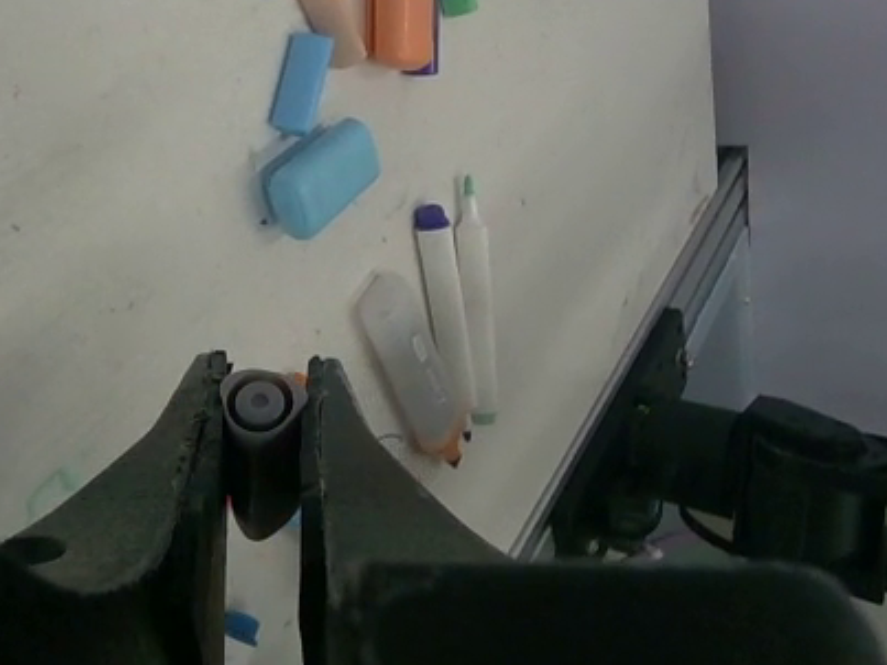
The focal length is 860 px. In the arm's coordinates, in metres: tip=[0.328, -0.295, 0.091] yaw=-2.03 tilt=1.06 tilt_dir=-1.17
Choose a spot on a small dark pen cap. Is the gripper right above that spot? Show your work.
Small dark pen cap: pixel (258, 419)
Going straight down, the gripper lands at: (20, 296)
Error right in the picture ≈ -0.025 m (measured parallel to the ground, though from here the point appears right of the landing spot)
Error up in the picture ≈ 0.002 m
Picture right, in the arm's axes = (cos(yaw), sin(yaw)) = (cos(-2.03), sin(-2.03)) = (-0.443, -0.896)
Picture up, in the arm's axes = (-sin(yaw), cos(yaw)) = (0.896, -0.443)
Move = error right × picture right + error up × picture up = -0.025 × (-0.443, -0.896) + 0.002 × (0.896, -0.443) = (0.013, 0.022) m
Goal = tip + move = (0.328, -0.295) + (0.013, 0.022) = (0.341, -0.273) m
Length of the move = √(0.013² + 0.022²) = 0.026 m
Lined up (within 0.02 m)? 0.026 ≥ 0.02, so no
